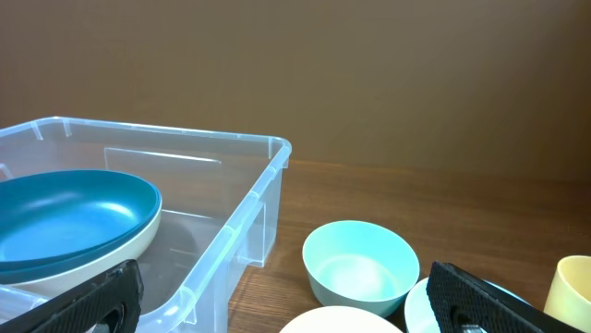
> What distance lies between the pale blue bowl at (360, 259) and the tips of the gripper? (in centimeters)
Around 29.4 centimeters to the pale blue bowl at (360, 259).
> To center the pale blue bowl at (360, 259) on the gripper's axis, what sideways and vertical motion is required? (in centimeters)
Aligning the claw with the pale blue bowl at (360, 259) in the gripper's frame takes 8.1 centimeters to the right and 18.5 centimeters down.
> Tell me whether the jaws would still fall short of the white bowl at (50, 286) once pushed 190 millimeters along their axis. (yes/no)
No
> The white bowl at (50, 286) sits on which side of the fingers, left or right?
My answer: left.
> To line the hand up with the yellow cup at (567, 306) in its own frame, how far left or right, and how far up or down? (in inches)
Aligning the claw with the yellow cup at (567, 306) in the gripper's own frame takes 8.5 inches to the right and 5.0 inches down.
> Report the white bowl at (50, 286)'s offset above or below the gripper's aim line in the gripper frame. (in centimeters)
The up/down offset of the white bowl at (50, 286) from the tool axis, in gripper coordinates, is 13.5 centimeters down.
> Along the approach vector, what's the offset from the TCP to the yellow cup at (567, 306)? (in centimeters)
Looks like 9.7 centimeters.
